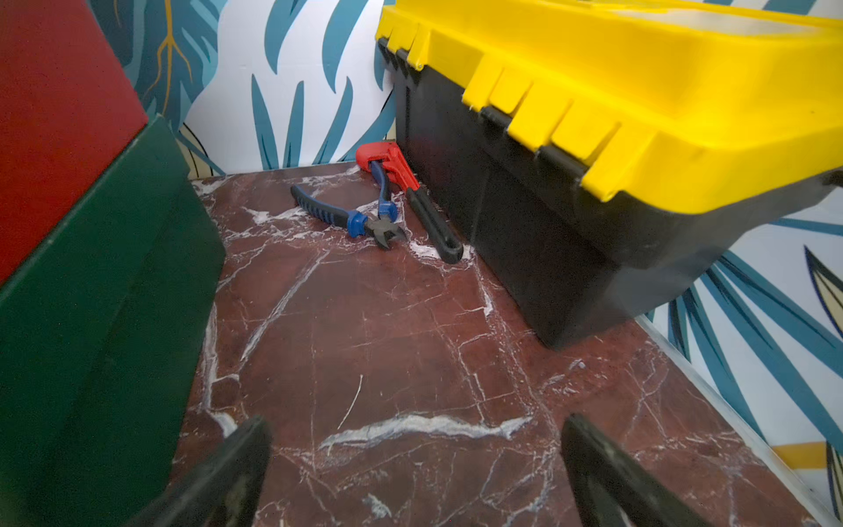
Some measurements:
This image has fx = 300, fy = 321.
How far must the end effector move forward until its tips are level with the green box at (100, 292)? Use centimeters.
5.0 centimeters
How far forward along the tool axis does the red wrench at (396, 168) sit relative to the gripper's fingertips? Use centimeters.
30.9 centimeters
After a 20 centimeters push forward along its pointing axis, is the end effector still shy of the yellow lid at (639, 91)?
no
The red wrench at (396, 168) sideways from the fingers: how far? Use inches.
left by 1.0 inches
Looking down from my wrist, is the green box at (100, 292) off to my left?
yes
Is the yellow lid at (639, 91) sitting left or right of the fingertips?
right
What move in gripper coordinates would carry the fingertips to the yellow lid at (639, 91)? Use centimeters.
right by 9.1 centimeters / up by 9.1 centimeters / forward by 7.4 centimeters
